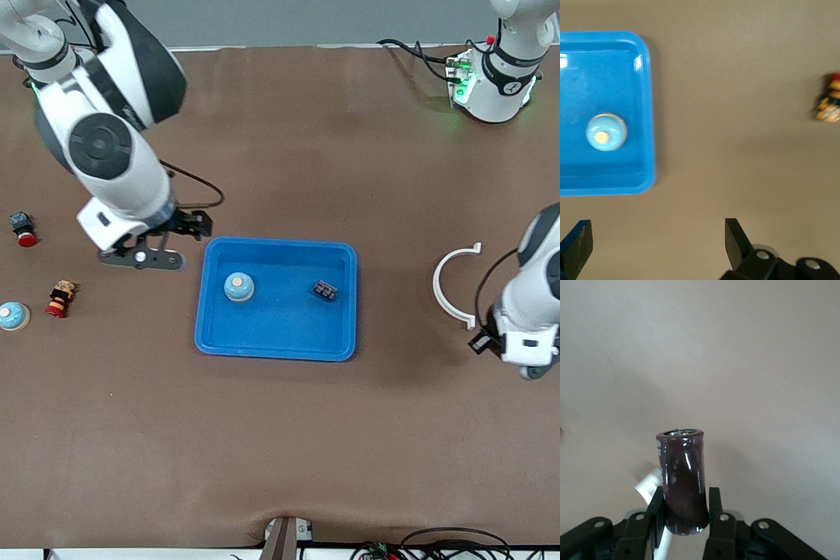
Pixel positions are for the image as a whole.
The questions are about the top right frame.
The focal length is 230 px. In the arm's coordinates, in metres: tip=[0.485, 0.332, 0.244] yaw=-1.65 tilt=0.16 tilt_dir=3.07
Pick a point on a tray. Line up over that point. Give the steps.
Tray: at (650, 116)
Going straight down, the gripper lands at: (665, 136)
Error right in the picture ≈ -0.023 m
Error up in the picture ≈ 0.040 m
Picture right, in the arm's axes = (cos(yaw), sin(yaw)) = (cos(-1.65), sin(-1.65)) = (-0.079, -0.997)
Picture up, in the arm's axes = (-sin(yaw), cos(yaw)) = (0.997, -0.079)
Move = error right * picture right + error up * picture up = -0.023 * (-0.079, -0.997) + 0.040 * (0.997, -0.079) = (0.042, 0.020) m
Target = tip + move = (0.485, 0.332) + (0.042, 0.020) = (0.527, 0.352) m
Length of the move = sqrt(0.042^2 + 0.020^2) = 0.047 m
Lined up already (within 0.02 m)? 0.047 >= 0.02, so no
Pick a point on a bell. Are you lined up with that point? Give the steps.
Bell: at (606, 132)
Going straight down, the gripper lands at: (665, 136)
Error right in the picture ≈ -0.091 m
Error up in the picture ≈ 0.020 m
Picture right, in the arm's axes = (cos(yaw), sin(yaw)) = (cos(-1.65), sin(-1.65)) = (-0.079, -0.997)
Picture up, in the arm's axes = (-sin(yaw), cos(yaw)) = (0.997, -0.079)
Move = error right * picture right + error up * picture up = -0.091 * (-0.079, -0.997) + 0.020 * (0.997, -0.079) = (0.027, 0.089) m
Target = tip + move = (0.485, 0.332) + (0.027, 0.089) = (0.512, 0.421) m
Length of the move = sqrt(0.027^2 + 0.089^2) = 0.093 m
Lined up (within 0.02 m)? 0.093 >= 0.02, so no
